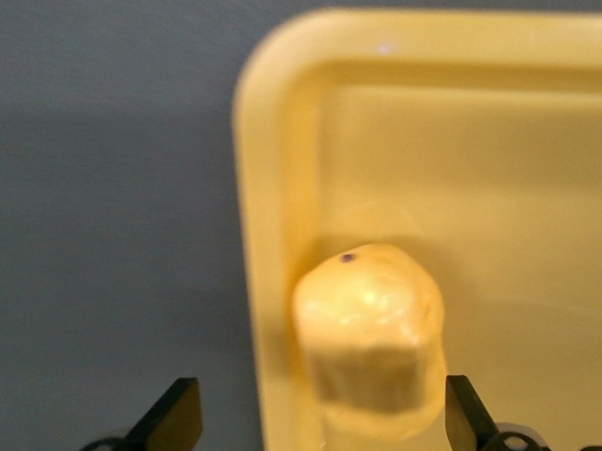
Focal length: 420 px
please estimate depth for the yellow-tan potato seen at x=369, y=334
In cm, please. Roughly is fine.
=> 15 centimetres.
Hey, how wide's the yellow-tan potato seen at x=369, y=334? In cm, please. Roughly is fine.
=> 6 centimetres.
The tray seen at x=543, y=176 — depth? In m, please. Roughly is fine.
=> 0.17 metres.
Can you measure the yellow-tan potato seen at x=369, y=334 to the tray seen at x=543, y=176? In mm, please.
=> 94 millimetres.
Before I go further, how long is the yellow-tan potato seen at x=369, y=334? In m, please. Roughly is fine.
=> 0.08 metres.
